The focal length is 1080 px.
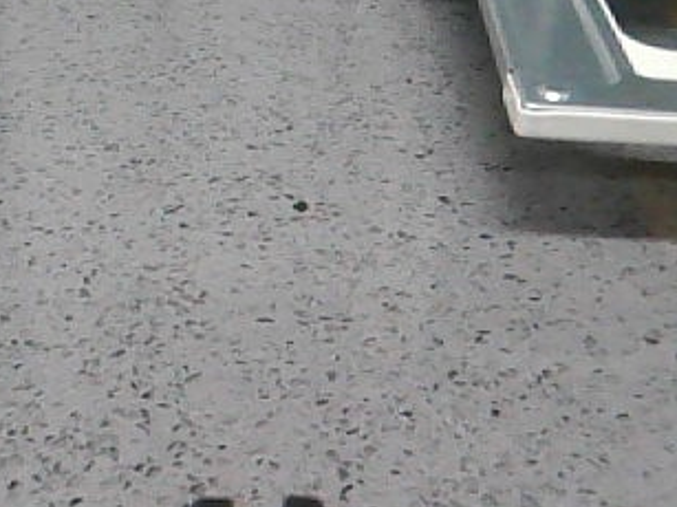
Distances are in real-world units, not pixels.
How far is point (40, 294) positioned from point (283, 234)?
0.192 feet

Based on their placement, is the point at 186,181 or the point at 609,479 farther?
the point at 186,181

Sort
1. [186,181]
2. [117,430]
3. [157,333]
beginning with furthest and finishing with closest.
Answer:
[186,181] > [157,333] > [117,430]

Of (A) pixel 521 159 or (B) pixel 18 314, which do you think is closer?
(B) pixel 18 314

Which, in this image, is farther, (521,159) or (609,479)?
(521,159)

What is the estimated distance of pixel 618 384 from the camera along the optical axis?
0.711 ft

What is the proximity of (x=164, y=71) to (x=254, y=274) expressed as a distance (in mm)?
108

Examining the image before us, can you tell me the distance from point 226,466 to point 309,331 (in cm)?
4.2

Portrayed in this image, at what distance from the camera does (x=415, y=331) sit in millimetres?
225

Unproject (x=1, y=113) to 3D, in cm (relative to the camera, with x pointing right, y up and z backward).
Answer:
(-9.2, 3.8, -29.1)

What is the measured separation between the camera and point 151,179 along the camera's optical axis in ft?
0.879

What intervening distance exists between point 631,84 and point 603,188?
0.037m

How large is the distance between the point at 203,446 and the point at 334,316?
4.7 cm

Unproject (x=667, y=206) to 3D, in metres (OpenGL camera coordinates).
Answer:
(0.081, 0.012, -0.277)

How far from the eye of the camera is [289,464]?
19.0 cm

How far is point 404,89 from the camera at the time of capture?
324 mm

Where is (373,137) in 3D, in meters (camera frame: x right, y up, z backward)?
(0.010, 0.032, -0.296)

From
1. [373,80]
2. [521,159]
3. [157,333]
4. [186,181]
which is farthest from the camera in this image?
[373,80]

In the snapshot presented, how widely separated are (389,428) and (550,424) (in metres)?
0.031

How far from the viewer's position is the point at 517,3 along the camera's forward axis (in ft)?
0.938

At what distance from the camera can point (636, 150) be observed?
0.298 meters

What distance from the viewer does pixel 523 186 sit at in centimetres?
28.0

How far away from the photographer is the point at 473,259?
25.0 cm
